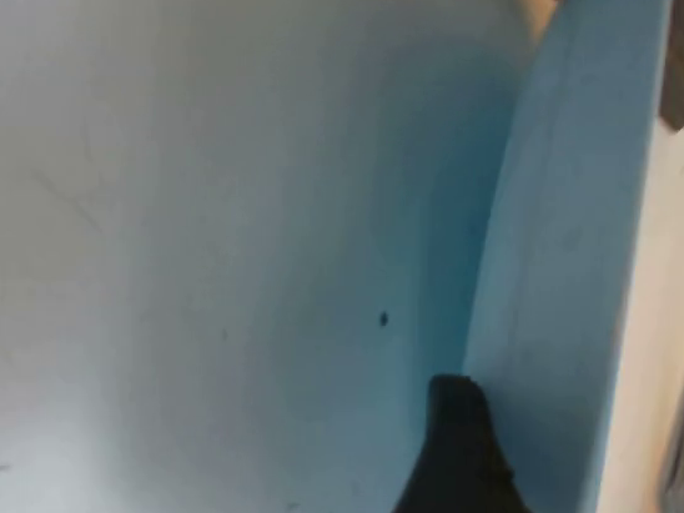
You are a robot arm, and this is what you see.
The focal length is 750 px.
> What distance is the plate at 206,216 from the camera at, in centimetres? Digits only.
12.2
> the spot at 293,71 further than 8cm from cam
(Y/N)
Y
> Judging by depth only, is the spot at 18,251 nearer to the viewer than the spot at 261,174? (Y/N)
Y
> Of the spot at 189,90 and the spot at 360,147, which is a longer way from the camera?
spot at 360,147
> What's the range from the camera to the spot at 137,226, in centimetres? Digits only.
11.2
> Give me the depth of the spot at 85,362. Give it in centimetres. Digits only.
10.7
